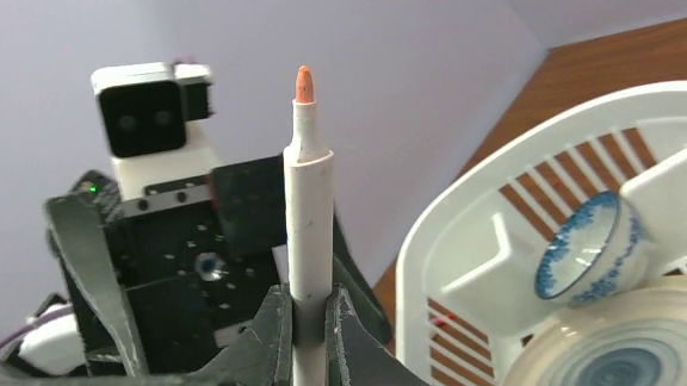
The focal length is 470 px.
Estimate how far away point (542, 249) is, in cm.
53.3
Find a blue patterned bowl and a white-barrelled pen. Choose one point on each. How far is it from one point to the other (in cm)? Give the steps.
Blue patterned bowl: pixel (589, 268), depth ≈ 38.8 cm
White-barrelled pen: pixel (309, 185), depth ≈ 11.4 cm
Gap across the image ≈ 23.4 cm
Depth gap = 38.8 - 11.4 = 27.4 cm
Distance = √(gap across the image² + depth gap²) = √(23.4² + 27.4²) = 36.0 cm
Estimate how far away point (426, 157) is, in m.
0.873
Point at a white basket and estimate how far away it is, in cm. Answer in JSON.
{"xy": [470, 251], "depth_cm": 54.3}
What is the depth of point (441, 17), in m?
0.822
